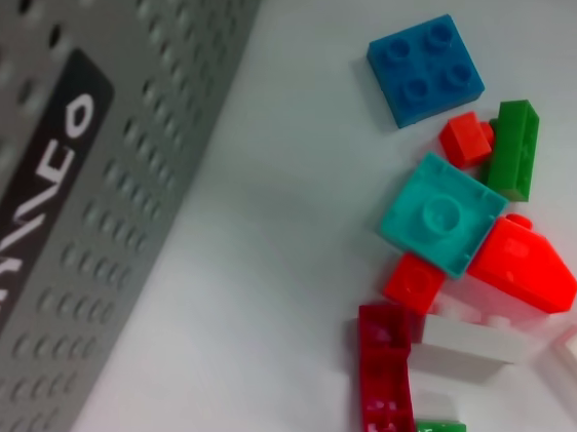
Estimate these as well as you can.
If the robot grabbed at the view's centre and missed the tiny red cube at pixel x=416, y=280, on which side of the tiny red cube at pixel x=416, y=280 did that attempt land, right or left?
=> Left.
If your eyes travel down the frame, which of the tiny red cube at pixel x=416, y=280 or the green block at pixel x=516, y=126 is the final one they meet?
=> The tiny red cube.
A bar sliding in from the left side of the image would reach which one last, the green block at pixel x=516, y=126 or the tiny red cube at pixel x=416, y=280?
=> The green block.
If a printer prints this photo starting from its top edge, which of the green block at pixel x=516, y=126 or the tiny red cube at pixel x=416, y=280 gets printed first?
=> The green block.
